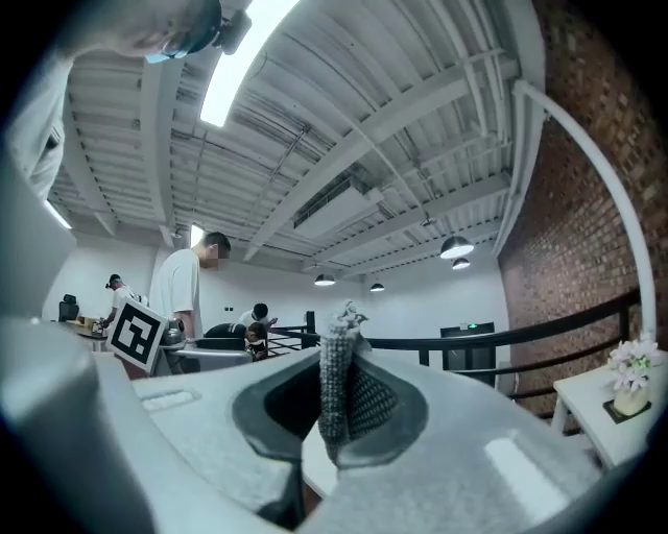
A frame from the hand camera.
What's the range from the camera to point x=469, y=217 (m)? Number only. 2.902
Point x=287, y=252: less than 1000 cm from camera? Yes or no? yes
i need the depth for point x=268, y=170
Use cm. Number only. 182.7
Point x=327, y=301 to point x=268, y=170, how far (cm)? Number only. 452.1
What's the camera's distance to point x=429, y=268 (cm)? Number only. 522.5
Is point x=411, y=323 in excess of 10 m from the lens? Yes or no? no
